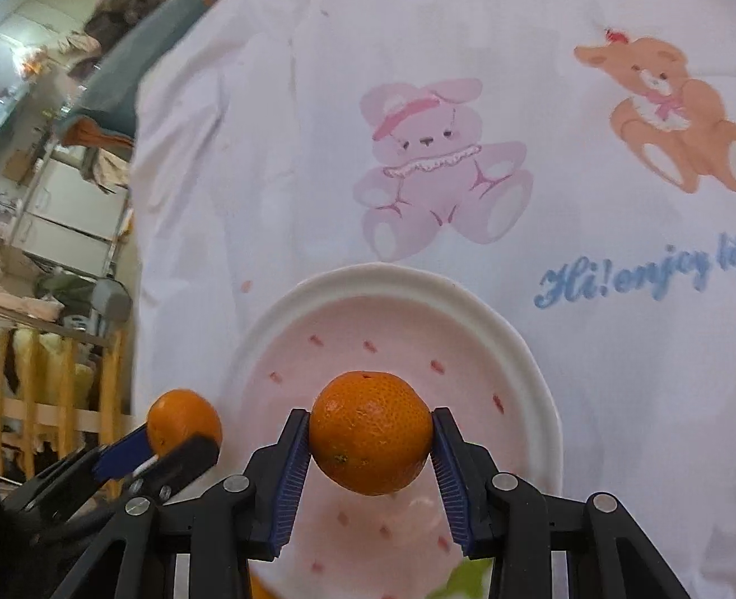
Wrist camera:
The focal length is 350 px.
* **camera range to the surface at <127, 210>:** 2.03 m
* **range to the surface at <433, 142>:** 0.20 m
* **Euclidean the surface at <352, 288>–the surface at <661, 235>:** 0.16 m
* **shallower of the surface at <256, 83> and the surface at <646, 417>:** The surface at <646, 417>
